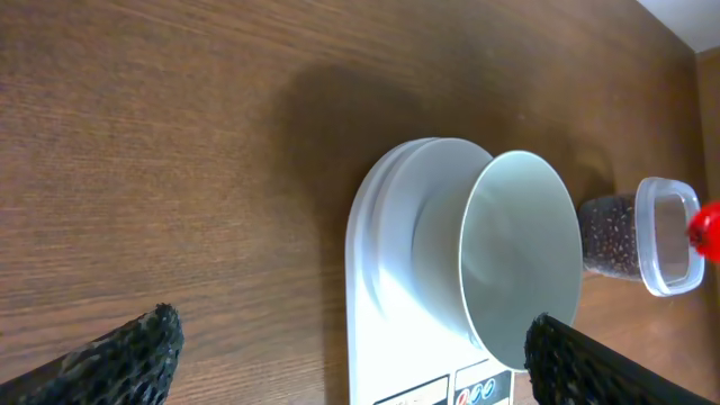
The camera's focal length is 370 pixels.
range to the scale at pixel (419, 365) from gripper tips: 16 cm
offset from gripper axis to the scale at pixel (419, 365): right: 4 cm, then down: 12 cm
